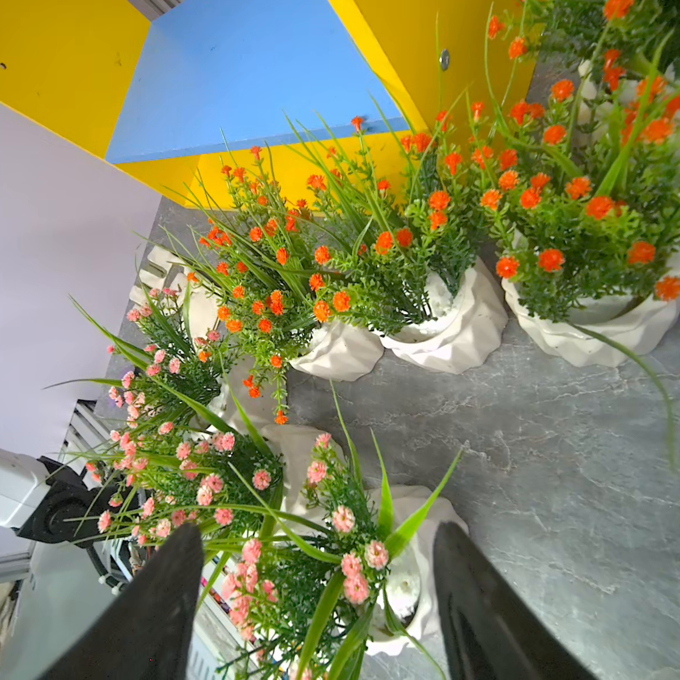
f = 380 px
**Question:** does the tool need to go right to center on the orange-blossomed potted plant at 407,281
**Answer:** Yes

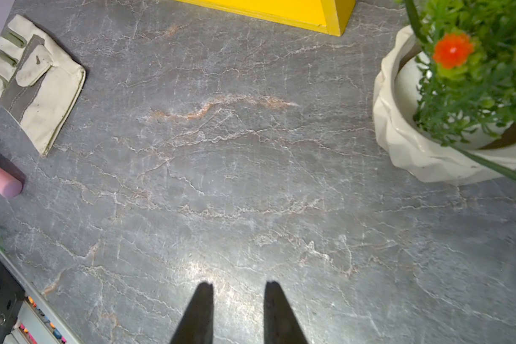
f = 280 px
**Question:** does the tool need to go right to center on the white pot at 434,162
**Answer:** Yes

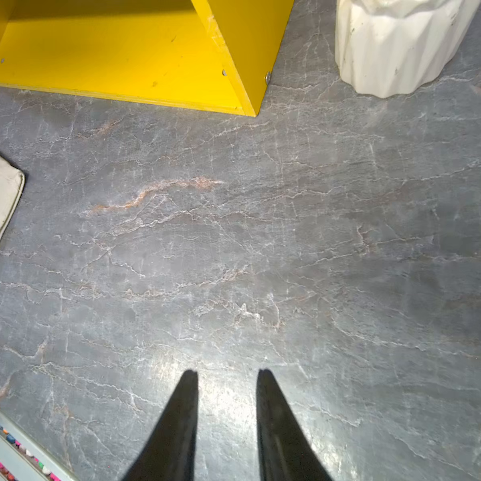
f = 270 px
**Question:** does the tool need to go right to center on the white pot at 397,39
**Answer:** Yes

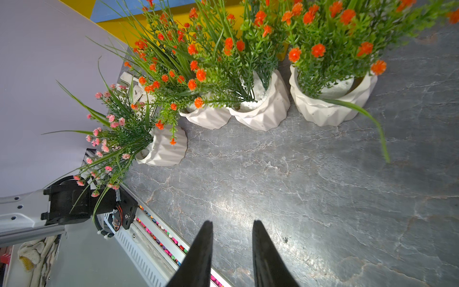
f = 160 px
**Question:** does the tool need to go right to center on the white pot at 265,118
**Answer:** Yes

